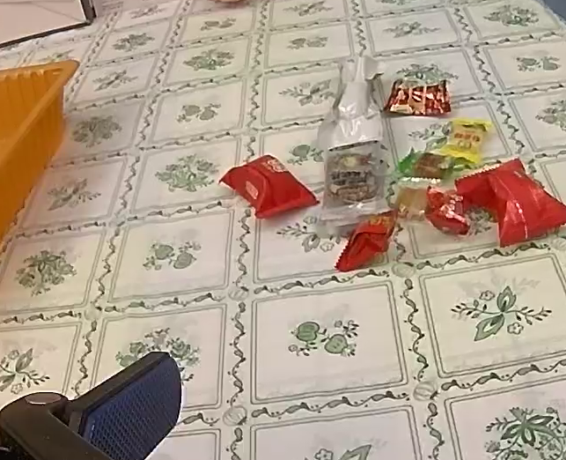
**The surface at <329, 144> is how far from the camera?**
485 mm

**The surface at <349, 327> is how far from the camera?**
371 mm

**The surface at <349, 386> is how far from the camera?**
343 mm

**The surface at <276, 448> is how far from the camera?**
324 mm

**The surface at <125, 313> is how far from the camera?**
416 mm

